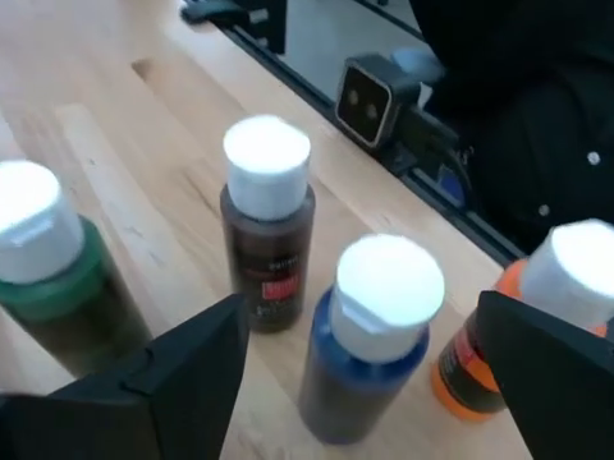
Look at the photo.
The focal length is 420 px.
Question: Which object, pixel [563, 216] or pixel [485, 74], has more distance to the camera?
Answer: I'd go with pixel [485, 74].

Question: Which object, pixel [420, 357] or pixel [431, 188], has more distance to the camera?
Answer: I'd go with pixel [431, 188].

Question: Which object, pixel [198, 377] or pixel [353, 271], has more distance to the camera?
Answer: I'd go with pixel [353, 271].

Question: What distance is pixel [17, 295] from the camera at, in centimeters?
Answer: Looks like 11.8cm.

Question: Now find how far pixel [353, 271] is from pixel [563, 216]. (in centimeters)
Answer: Roughly 49.7cm in a straight line.

